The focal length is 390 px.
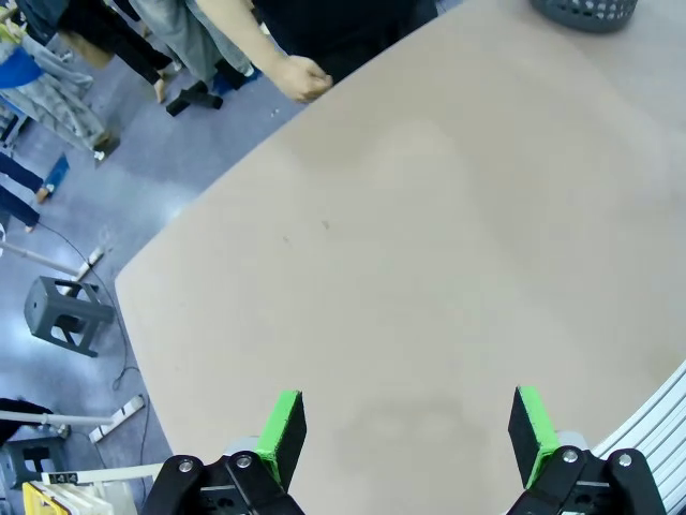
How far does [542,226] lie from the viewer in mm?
398

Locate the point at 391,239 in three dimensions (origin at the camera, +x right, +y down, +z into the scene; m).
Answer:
(0.059, -0.027, 0.458)

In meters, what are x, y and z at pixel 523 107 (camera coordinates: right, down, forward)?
(0.237, -0.201, 0.440)

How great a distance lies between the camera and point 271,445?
0.326 feet

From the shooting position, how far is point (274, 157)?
555 millimetres

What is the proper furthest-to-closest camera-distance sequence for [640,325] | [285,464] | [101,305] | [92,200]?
[92,200]
[101,305]
[640,325]
[285,464]

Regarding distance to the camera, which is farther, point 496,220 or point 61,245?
point 61,245

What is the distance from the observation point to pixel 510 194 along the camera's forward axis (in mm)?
420

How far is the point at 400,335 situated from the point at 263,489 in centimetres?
35.6

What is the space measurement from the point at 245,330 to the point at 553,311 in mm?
377

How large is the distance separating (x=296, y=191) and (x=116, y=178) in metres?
2.20

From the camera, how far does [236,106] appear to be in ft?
6.30

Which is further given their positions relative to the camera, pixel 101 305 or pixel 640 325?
pixel 101 305

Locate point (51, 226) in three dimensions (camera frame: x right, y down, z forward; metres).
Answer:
(-2.213, -0.271, 2.372)

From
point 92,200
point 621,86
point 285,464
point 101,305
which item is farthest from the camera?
point 92,200

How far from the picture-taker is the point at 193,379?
507 mm

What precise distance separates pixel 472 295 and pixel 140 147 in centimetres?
237.0

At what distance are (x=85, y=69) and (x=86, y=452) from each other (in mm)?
3376

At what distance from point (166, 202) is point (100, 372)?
1.02 m

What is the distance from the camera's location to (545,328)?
1.215 ft

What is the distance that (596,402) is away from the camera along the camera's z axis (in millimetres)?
328

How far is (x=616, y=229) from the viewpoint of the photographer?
364mm

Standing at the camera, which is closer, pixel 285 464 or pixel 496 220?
pixel 285 464
